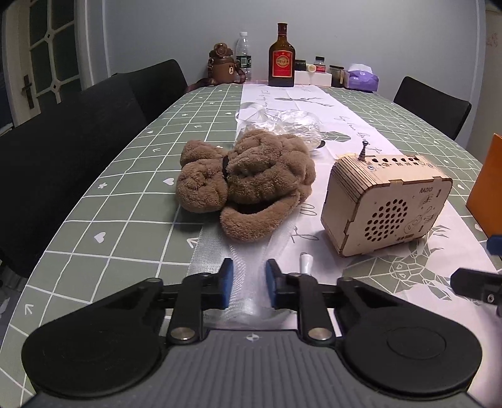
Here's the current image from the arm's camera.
1. For which would a laser rangefinder at the camera measure a longer light flight time: the brown plush toy or the bottle near (281, 53)?
The bottle
2. If a background remover erased everything farther away than the nearer of the bottle near (281, 53) and the brown plush toy, would the bottle near (281, 53) be erased?
Yes
3. Suppose a haze effect is added that grows stronger toward the bottom of the picture; which of the brown plush toy or the bottle near (281, 53) looks hazier?
The brown plush toy
